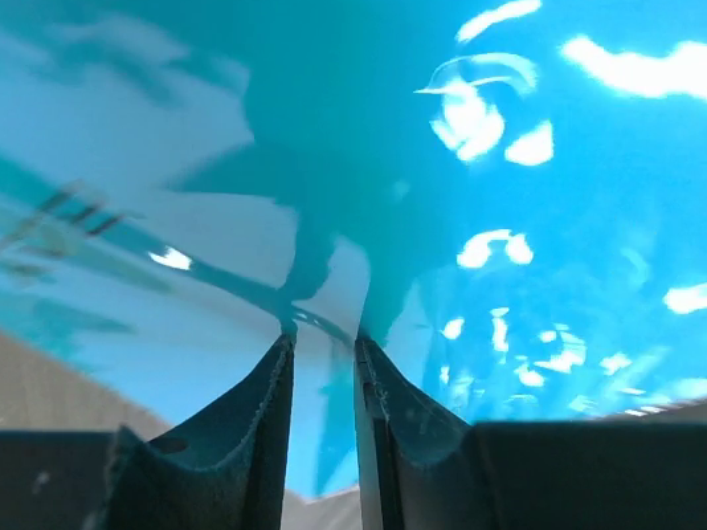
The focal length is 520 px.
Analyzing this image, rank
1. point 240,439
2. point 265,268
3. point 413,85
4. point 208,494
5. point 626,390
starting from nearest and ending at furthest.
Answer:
point 208,494, point 240,439, point 413,85, point 265,268, point 626,390

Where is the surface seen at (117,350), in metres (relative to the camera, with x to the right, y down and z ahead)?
(-0.070, 0.025, 0.151)

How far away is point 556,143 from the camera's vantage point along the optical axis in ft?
0.356

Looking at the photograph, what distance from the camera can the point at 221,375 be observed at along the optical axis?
16.0 cm

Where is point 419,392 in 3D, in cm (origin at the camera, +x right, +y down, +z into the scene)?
(1.3, 2.5, 10.1)

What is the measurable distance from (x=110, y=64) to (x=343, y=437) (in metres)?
0.139

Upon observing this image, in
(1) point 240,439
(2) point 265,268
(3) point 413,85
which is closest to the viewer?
(1) point 240,439

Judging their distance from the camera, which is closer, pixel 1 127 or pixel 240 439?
pixel 240 439

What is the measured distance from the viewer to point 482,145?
4.25 inches

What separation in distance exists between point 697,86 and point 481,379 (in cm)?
9.5

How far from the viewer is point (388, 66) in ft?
0.319

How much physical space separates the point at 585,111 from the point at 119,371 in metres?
0.145

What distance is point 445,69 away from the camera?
9.7cm

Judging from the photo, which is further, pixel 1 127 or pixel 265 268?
pixel 265 268

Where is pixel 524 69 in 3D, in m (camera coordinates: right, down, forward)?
(0.032, -0.036, 0.098)

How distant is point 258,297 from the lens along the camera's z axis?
136 millimetres

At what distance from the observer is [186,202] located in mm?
116

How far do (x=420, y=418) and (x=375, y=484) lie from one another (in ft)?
0.045

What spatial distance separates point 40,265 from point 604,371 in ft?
0.536

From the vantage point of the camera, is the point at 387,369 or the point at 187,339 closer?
the point at 387,369

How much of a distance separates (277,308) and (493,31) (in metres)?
0.083

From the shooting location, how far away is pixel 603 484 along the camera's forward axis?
1.28 inches

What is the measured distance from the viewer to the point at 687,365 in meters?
0.161
